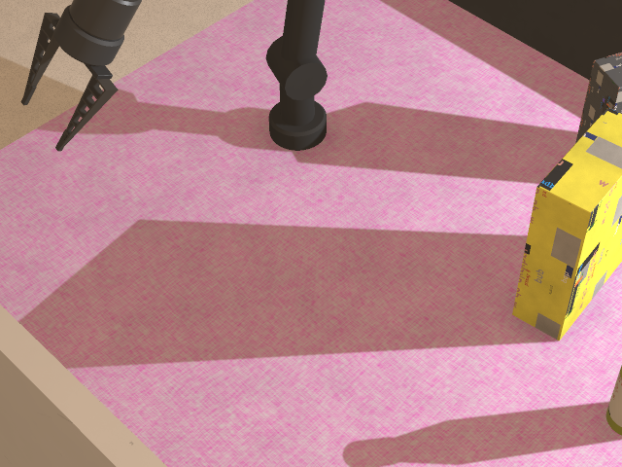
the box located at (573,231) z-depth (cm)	127
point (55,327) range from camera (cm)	143
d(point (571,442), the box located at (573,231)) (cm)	24
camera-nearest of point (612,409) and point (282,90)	point (612,409)
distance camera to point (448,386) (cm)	136
